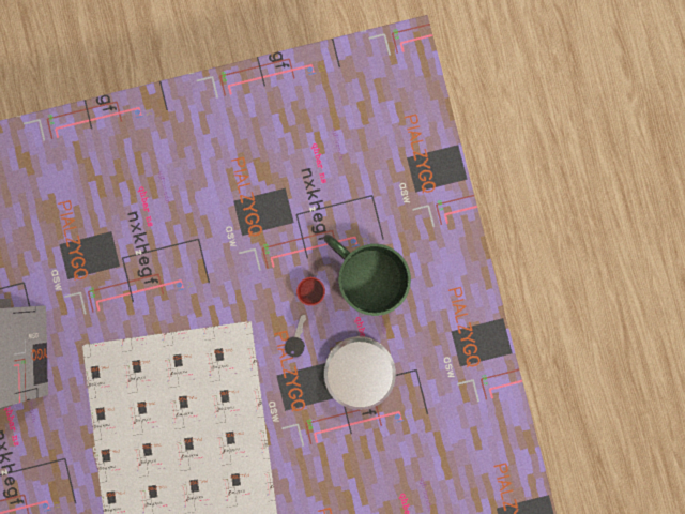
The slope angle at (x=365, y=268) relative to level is 0°.
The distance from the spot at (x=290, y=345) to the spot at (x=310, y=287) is 76 mm.
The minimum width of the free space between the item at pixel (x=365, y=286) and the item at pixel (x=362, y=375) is 31 mm.
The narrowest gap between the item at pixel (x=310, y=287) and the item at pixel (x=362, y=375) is 55 mm.
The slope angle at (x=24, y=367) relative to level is 78°.
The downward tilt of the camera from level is 88°.
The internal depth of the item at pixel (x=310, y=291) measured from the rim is 36 mm.
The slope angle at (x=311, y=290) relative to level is 0°.
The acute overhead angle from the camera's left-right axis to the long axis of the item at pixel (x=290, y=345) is 82°.
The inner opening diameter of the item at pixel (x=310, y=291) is 30 mm.
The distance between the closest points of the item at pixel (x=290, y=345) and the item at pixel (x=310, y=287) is 15 mm.
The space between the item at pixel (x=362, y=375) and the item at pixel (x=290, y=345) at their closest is 30 mm.
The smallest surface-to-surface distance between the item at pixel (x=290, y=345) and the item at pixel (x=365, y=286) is 52 mm.
